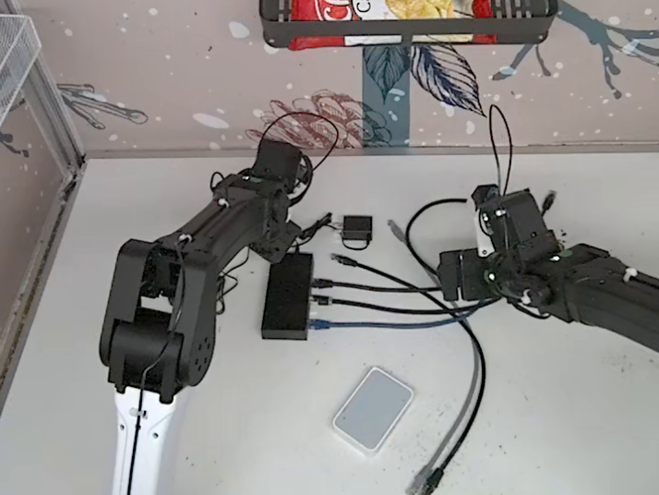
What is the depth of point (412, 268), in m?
1.075
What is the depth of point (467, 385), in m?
0.941
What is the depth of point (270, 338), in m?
1.008
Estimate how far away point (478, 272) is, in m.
0.869
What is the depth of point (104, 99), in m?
1.211
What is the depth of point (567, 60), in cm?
116.5
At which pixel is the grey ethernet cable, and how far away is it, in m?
(414, 477), 0.856 m
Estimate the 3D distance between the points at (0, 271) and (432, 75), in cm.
80.8
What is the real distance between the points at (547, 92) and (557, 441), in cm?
61.9
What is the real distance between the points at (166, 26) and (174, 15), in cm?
2.8
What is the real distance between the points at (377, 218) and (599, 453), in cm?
49.3
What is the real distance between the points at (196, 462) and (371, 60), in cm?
69.5
